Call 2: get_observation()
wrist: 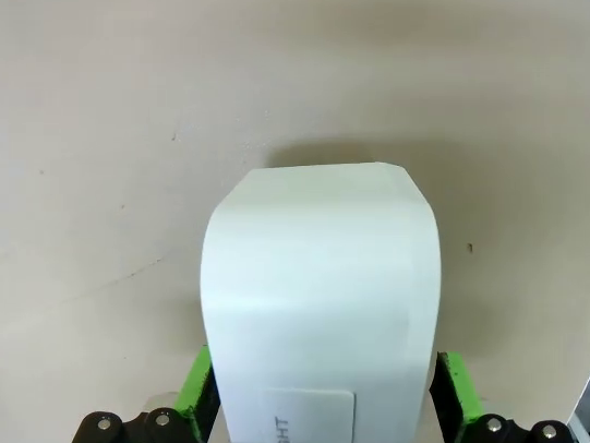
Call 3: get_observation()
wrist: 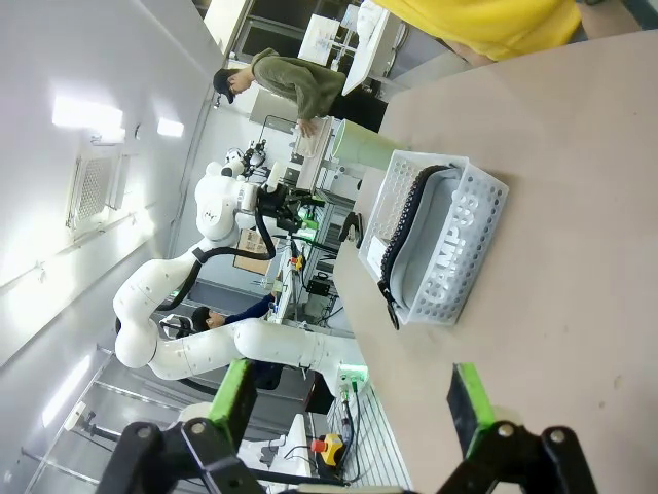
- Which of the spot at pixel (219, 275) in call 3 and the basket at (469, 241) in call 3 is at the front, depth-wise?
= basket at (469, 241) in call 3
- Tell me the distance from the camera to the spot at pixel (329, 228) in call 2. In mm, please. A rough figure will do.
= 77
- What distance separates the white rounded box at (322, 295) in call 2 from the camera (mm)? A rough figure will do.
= 74
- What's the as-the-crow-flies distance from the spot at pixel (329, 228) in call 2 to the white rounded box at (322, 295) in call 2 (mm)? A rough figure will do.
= 13
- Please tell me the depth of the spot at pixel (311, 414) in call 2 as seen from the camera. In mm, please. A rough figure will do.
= 82
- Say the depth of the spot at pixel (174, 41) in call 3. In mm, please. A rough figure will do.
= 2945
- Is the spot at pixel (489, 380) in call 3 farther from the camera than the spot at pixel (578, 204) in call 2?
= yes
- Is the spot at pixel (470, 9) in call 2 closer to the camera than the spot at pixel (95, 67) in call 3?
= yes
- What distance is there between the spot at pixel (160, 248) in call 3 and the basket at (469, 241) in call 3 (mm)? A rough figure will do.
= 4643
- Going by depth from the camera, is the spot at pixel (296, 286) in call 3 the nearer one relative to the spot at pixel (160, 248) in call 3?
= yes
